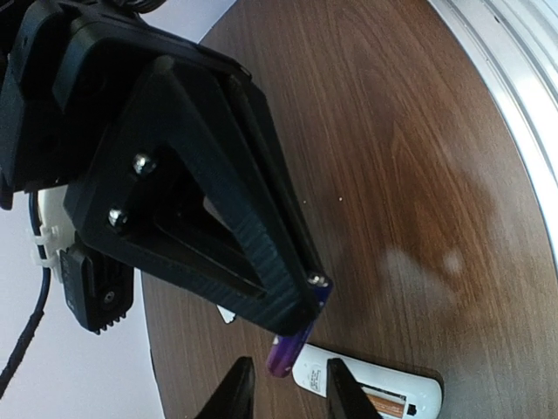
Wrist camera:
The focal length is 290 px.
Now determine: the spot at pixel x=333, y=147 or the spot at pixel x=246, y=56, which is farther from the camera? Return JSON. Answer: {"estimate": "spot at pixel x=246, y=56"}
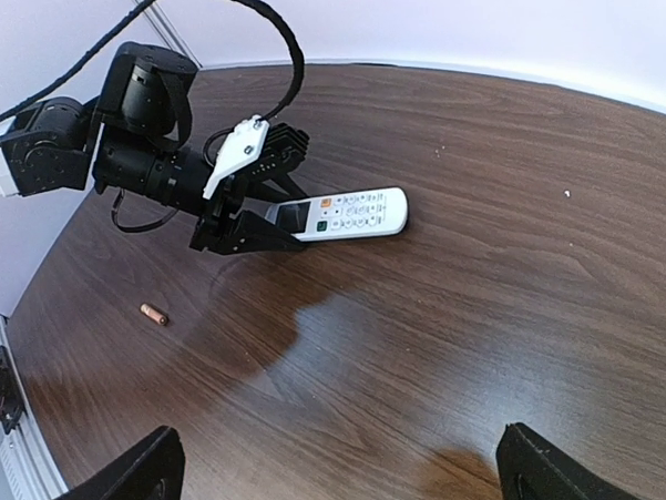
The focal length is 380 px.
Now determine: the spot at pixel x=336, y=32 or the spot at pixel x=372, y=312, which is farther from the camera? Return JSON. Answer: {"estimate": "spot at pixel x=336, y=32"}
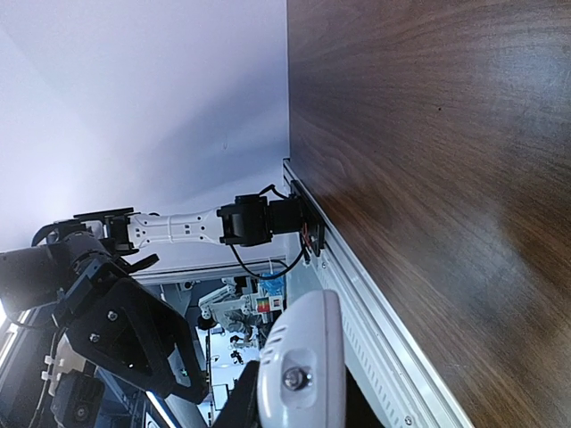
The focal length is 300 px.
Now determine: the spot at pixel x=367, y=374 or the spot at pixel x=341, y=270, which is farther from the camera? Return JSON. Answer: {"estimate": "spot at pixel x=341, y=270"}
